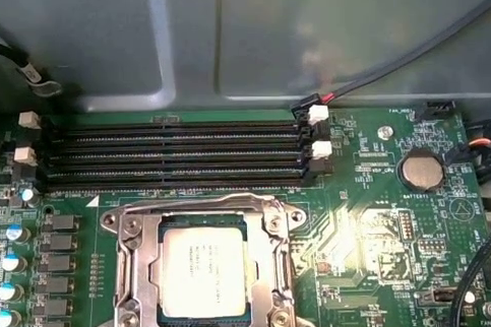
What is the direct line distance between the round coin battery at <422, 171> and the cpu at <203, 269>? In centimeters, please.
12 centimeters.
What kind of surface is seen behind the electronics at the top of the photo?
A smooth grey panel with raised or recessed ridges is behind them.
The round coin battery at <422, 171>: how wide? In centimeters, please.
2 centimeters.
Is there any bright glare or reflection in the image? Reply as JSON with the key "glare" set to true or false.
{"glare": true}
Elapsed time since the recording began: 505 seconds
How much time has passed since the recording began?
505 seconds
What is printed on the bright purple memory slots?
The memory slots are black, not bright purple.
